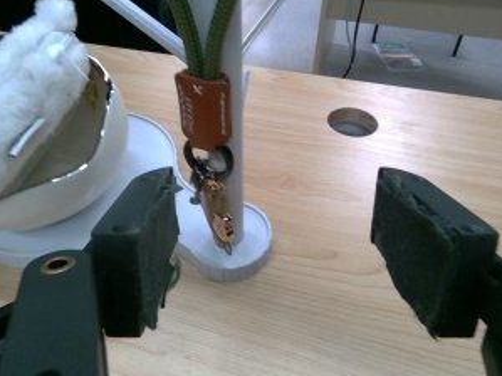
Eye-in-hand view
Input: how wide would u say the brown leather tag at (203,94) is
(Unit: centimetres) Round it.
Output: 2 centimetres
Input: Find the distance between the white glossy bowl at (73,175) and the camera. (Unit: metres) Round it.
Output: 0.21 metres
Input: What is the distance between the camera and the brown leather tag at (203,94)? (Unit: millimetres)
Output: 155 millimetres
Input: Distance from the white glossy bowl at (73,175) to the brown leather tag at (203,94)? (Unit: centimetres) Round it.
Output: 11 centimetres
